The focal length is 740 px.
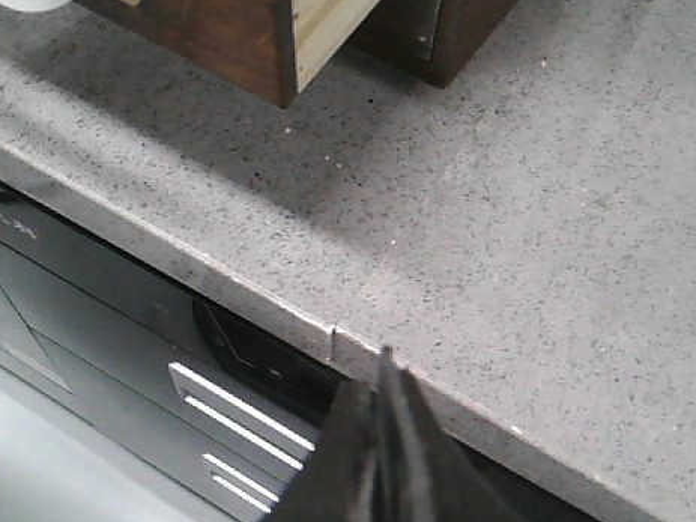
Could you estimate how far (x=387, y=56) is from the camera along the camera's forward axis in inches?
17.62

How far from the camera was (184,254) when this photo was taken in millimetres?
384

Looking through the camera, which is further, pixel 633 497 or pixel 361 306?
pixel 361 306

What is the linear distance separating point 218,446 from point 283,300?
442 mm

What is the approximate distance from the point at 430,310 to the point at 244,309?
99 millimetres

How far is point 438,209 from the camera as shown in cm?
39.7

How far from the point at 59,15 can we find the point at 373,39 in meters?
0.194

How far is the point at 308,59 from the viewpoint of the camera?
11.09 inches

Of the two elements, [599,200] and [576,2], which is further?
[576,2]

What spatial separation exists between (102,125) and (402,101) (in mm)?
171

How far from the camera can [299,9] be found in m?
0.255

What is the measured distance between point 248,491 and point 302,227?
566 millimetres

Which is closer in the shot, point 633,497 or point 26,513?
point 633,497

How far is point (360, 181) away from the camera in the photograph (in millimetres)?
405

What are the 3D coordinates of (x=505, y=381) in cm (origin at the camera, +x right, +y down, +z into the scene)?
(7.4, 5.6, 34.9)

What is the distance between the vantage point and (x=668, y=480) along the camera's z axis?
1.076 ft

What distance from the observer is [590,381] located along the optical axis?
1.150ft

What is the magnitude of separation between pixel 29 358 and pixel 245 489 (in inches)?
15.14

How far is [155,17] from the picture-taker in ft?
0.941

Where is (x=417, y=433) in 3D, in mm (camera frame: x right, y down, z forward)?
(9, 22, 94)

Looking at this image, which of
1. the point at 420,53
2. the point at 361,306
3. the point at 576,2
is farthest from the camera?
the point at 576,2

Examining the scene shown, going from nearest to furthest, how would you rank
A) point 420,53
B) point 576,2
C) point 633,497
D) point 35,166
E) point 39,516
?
point 633,497
point 35,166
point 420,53
point 576,2
point 39,516

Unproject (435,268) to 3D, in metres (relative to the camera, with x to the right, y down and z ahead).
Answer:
(0.045, 0.004, 0.378)
